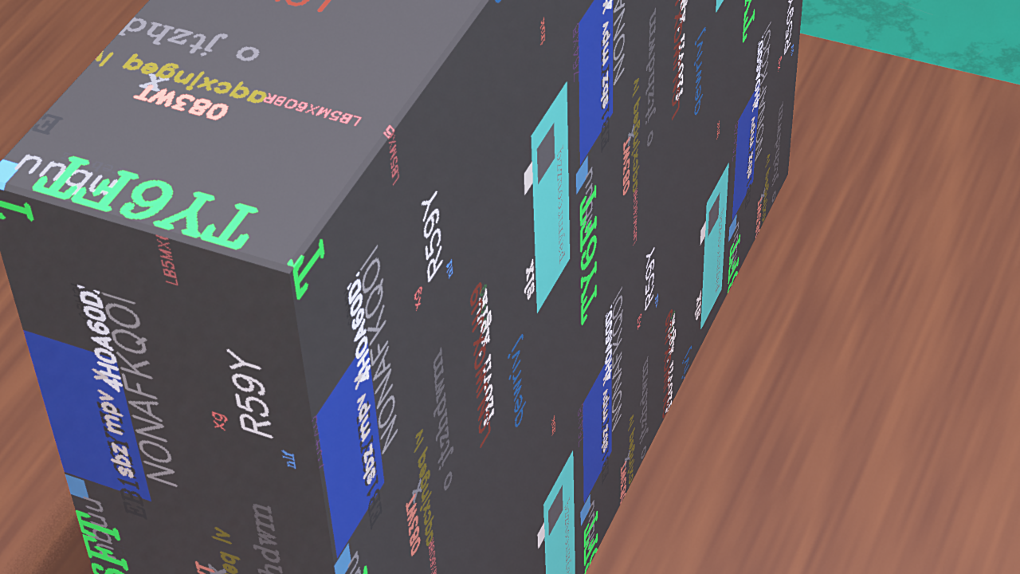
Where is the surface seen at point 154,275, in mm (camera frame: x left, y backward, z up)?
(56, -315, 2)

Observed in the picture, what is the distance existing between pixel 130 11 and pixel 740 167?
0.249 meters

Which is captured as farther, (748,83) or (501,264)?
(748,83)

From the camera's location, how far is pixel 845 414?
558 mm

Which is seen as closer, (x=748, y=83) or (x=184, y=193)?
(x=184, y=193)

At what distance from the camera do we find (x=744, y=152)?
56.4cm

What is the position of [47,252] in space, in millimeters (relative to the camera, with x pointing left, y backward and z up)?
(74, -322, 6)

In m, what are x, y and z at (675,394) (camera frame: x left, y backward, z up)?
(-0.046, -0.563, -0.030)

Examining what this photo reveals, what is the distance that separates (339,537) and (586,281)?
12.0cm

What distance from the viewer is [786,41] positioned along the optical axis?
1.889ft

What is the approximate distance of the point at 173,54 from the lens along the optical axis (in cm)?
33.8

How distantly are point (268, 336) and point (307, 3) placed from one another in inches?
2.60

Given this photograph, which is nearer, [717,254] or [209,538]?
[209,538]

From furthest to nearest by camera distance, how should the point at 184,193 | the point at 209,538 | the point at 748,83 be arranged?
the point at 748,83 > the point at 209,538 > the point at 184,193

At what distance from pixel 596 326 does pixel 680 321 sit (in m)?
0.083

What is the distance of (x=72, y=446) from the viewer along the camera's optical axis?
0.359m

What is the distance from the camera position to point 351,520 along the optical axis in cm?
35.2

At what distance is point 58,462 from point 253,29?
246 millimetres

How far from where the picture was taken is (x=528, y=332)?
1.376 ft

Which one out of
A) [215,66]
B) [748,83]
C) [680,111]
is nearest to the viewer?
[215,66]

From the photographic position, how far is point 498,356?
40.5cm

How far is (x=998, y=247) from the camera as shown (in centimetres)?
60.4

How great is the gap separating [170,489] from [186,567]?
0.074 ft
